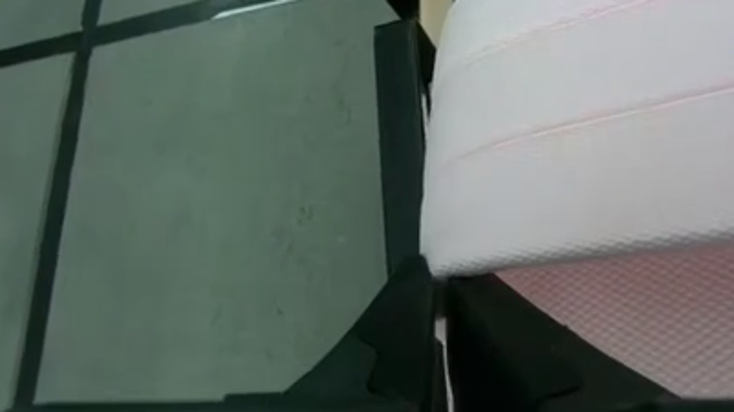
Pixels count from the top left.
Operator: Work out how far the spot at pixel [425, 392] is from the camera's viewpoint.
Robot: 0.2 feet
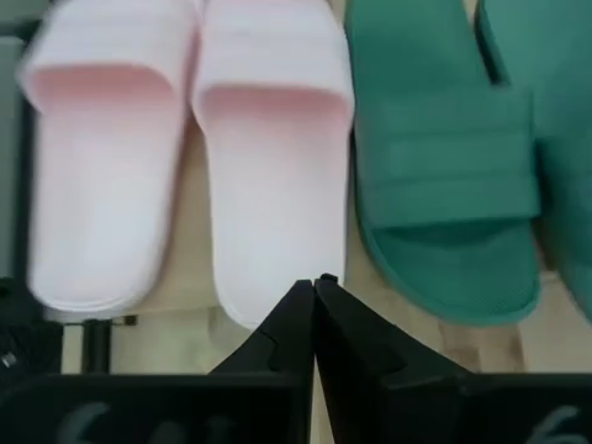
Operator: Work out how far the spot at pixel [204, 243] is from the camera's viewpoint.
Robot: 0.8 feet
